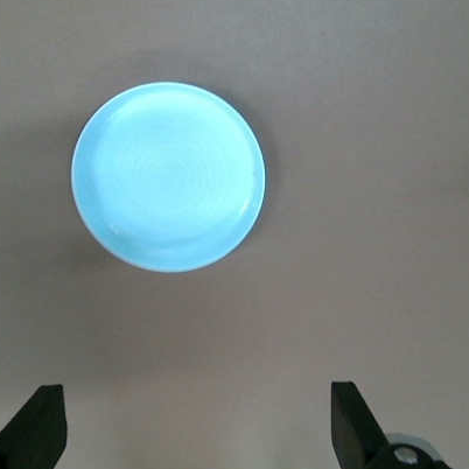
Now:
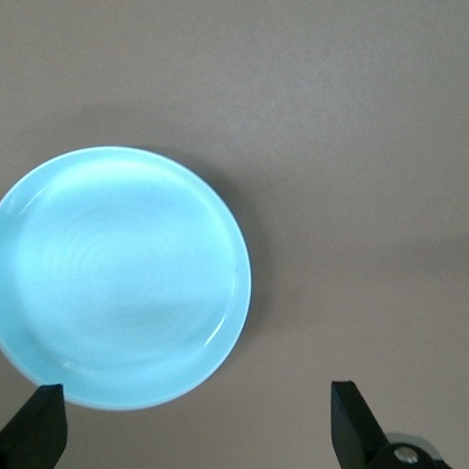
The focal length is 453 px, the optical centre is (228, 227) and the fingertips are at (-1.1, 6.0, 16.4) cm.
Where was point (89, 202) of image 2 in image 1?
[148, 124]
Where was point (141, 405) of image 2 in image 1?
[182, 267]
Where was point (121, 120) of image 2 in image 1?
[172, 62]
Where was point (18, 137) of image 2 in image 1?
[96, 74]
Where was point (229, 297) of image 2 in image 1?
[248, 194]
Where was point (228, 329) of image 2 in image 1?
[246, 218]
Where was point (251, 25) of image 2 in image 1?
out of view
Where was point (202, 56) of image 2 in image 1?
[232, 13]
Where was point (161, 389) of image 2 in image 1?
[195, 258]
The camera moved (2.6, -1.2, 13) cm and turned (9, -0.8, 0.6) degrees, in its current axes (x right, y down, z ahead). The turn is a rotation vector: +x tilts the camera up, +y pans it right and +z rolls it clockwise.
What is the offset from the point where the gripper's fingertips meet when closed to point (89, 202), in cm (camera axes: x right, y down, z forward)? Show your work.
Same point in image 1: (148, 124)
Lens distortion: small
With the camera's turn undone = (148, 124) rotated by (-9, 0.8, -0.6) degrees = (156, 198)
Parallax in x = 156 − 89 = 67 px
Pixels from centre = 156 − 228 = -72 px
Depth = (focal length × move right − pixels from centre × move ahead) ÷ parallax = (453 × 2.6 − (-72) × 13) ÷ 67 = (1177.8 − (-936)) ÷ 67 = 2113.8 ÷ 67 = 31.5 cm
Right of the camera = (x − centre x) × depth ÷ focal length = (89 − 228) × 31.5 ÷ 453 = -9.7 cm
Down from the camera = (y − centre y) × depth ÷ focal length = (202 − 227) × 31.5 ÷ 453 = -1.7 cm
From the fingertips = (right, down, depth) − fingertips = (-9.7, -1.7, 31.5) − (-1.1, 6.0, 16.4) = (-8.6, -7.7, 15.1) cm
Between the fingers? no
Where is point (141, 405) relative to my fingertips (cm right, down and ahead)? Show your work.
Same point in image 1: (182, 267)
Lens distortion: small
With the camera's turn undone = (182, 267) rotated by (-9, 0.8, -0.6) degrees = (188, 341)
Parallax in y = 341 − 405 = -64 px
Pixels from centre = 341 − 227 = 114 px
Depth = (focal length × move down − pixels from centre × move ahead) ÷ parallax = (453 × (-1.2) − 114 × 13) ÷ (-64) = (-543.6 − 1482) ÷ (-64) = -2025.6 ÷ (-64) = 31.6 cm
Right of the camera = (x − centre x) × depth ÷ focal length = (141 − 228) × 31.6 ÷ 453 = -6.1 cm
Down from the camera = (y − centre y) × depth ÷ focal length = (405 − 227) × 31.6 ÷ 453 = 12.4 cm
From the fingertips = (right, down, depth) − fingertips = (-6.1, 12.4, 31.6) − (-1.1, 6.0, 16.4) = (-5.0, 6.4, 15.2) cm
Between the fingers? no
